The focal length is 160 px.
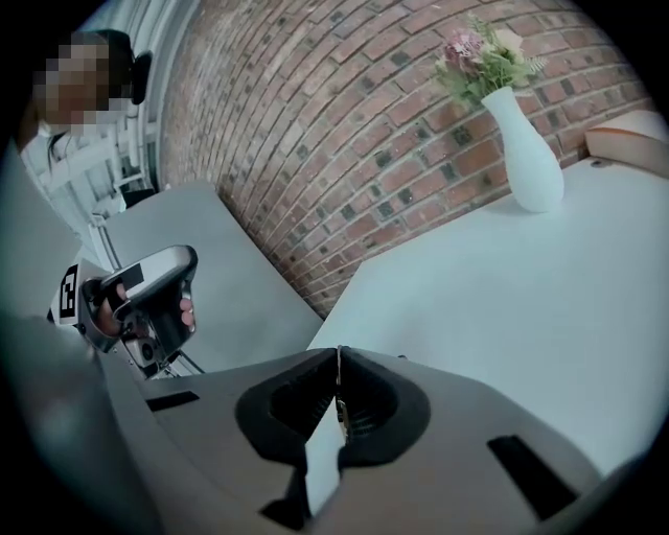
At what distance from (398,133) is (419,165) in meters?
0.095

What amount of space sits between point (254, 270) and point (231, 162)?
1.668 ft

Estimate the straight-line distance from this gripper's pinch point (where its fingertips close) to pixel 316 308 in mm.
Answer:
844

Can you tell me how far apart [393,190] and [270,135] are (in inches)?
18.02

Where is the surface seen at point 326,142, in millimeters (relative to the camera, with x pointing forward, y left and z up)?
(381, 29, 361)

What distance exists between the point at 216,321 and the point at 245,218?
0.517 metres

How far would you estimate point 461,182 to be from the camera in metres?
0.299

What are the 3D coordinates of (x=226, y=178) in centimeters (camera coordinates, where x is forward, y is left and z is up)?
(62.4, 54.6, 44.8)

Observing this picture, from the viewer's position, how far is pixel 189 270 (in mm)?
127

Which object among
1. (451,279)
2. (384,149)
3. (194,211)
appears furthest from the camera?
(194,211)

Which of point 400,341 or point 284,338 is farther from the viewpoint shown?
point 284,338

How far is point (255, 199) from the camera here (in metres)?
0.622

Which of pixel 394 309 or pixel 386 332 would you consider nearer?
pixel 386 332

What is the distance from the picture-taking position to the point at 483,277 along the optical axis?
0.190 metres

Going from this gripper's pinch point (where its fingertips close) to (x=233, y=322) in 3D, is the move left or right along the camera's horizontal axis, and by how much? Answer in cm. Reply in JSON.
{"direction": "left", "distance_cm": 39.0}

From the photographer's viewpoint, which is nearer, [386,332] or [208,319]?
[386,332]

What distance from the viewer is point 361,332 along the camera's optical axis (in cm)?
29.8

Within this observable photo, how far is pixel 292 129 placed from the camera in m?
0.388

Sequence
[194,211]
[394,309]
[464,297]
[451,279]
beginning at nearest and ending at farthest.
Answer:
1. [464,297]
2. [451,279]
3. [394,309]
4. [194,211]

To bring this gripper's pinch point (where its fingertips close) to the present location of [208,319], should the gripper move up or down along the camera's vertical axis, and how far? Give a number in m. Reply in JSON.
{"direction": "down", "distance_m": 0.131}

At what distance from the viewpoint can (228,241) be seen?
603 millimetres

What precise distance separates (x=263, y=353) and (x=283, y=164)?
2.363 feet

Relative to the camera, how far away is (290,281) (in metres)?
0.870

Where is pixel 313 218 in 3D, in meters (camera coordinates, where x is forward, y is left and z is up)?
(0.559, 0.087, 0.182)

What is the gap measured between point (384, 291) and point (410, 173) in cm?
30.3

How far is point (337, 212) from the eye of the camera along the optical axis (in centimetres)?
50.3

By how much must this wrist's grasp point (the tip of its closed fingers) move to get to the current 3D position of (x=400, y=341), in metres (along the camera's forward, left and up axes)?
(0.115, -0.106, -0.059)
